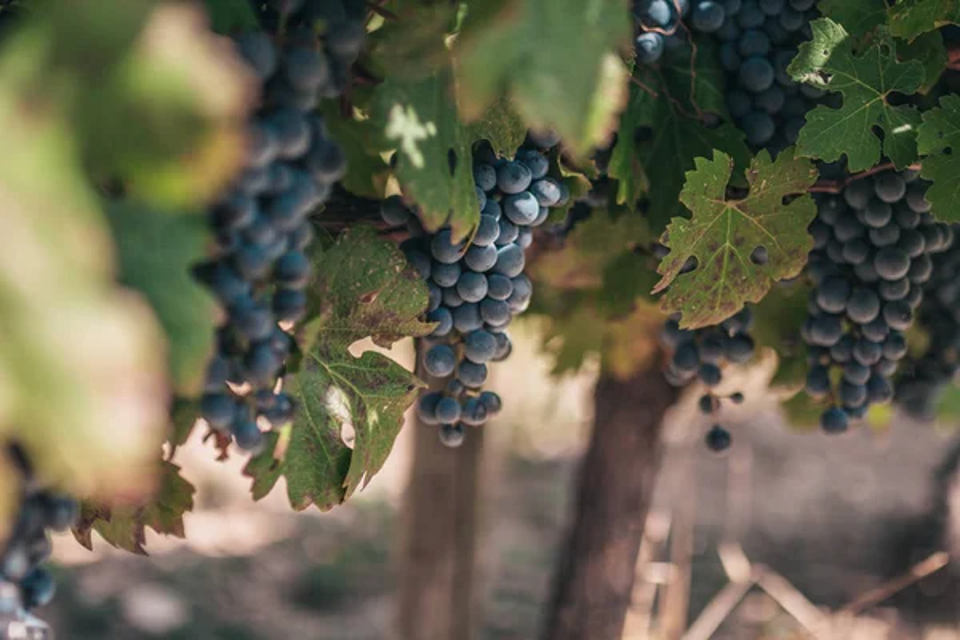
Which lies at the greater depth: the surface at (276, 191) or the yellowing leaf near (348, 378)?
The yellowing leaf near (348, 378)
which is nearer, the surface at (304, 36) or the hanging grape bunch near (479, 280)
The surface at (304, 36)
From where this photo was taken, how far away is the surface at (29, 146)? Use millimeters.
About 531 mm
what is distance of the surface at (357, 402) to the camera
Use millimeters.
About 746 mm
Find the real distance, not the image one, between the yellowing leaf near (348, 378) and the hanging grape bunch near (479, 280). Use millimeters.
About 80 mm
